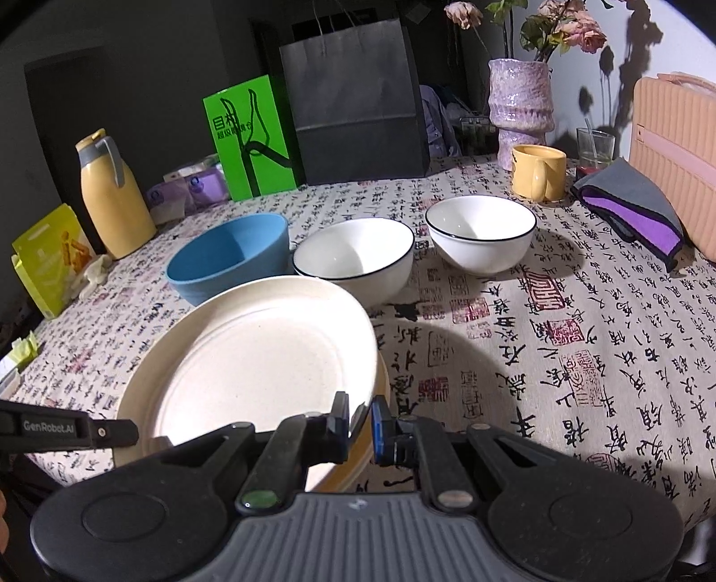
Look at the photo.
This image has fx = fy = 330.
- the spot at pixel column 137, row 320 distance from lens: 40 cm
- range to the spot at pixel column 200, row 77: 206 cm
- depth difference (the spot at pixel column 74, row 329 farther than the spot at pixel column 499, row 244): 16 cm
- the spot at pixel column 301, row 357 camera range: 20 cm
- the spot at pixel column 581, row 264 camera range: 32 cm
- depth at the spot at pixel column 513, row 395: 22 cm
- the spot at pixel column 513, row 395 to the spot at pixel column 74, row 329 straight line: 66 cm
